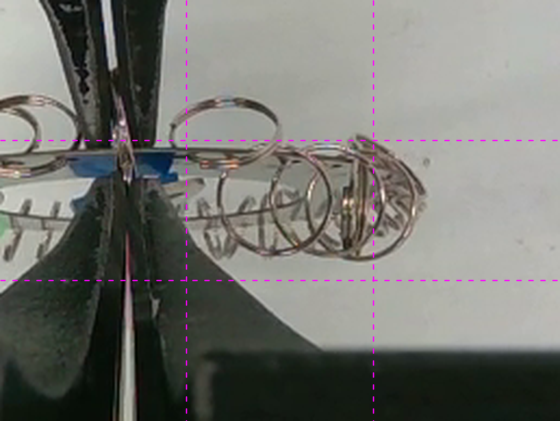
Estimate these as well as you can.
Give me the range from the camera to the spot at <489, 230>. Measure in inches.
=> 16.9
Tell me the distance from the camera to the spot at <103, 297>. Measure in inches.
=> 3.6
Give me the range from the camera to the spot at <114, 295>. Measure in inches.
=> 3.7
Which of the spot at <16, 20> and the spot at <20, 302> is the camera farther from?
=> spot at <16, 20>
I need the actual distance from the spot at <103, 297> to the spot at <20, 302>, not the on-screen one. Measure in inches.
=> 0.3
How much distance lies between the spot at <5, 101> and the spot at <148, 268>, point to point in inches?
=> 11.3
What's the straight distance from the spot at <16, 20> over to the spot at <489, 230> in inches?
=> 9.7
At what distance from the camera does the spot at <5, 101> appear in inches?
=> 14.2
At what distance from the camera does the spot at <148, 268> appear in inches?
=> 4.0
